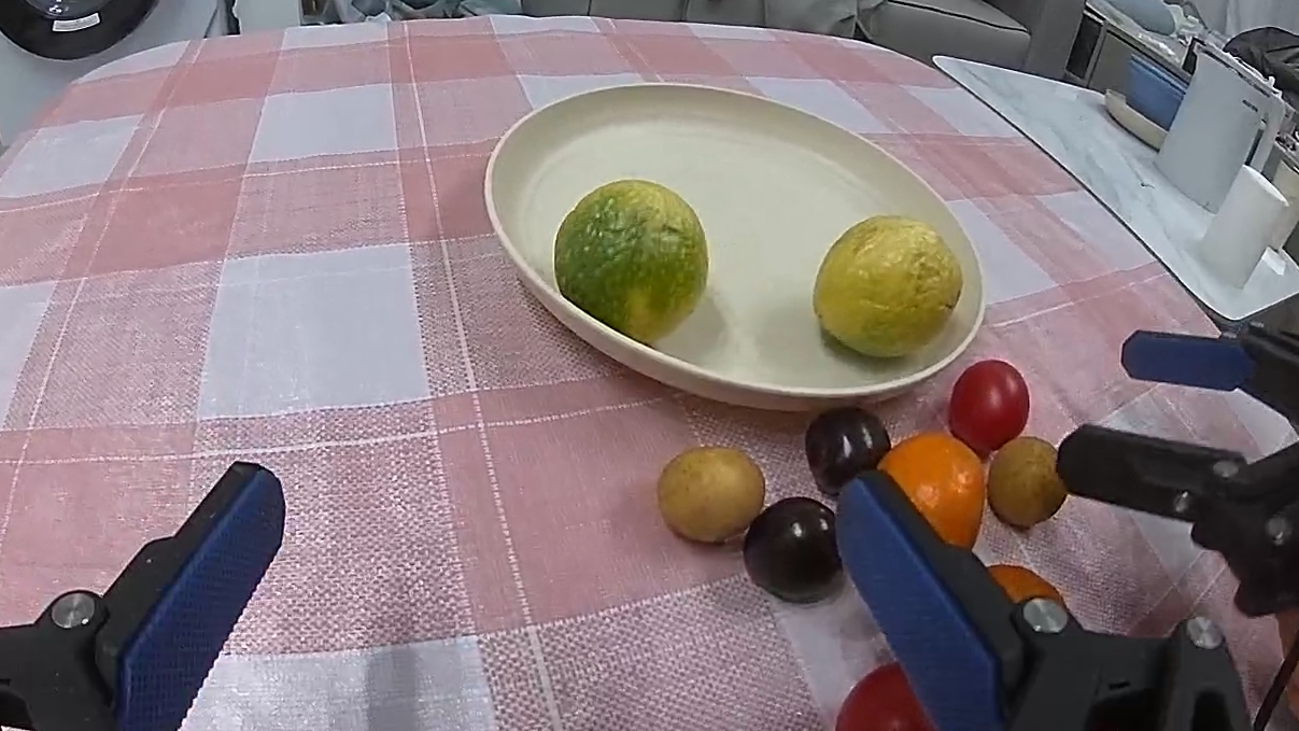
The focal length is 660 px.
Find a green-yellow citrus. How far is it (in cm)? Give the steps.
Location: (631, 259)
Opposite edges: (566, 215), (702, 295)
Size in pixels = sqrt((702 - 566)^2 + (295 - 215)^2) = 158 px
Real size ≈ 4.6 cm
Distance = focal length * real size / size in pixels = 660 * 4.6 / 158 = 19.2 cm
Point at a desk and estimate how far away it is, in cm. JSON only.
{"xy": [319, 356], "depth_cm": 19.7}
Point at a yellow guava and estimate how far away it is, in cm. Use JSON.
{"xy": [887, 286], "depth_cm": 18.6}
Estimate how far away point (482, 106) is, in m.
0.34
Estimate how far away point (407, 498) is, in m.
0.16
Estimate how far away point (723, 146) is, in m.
0.31
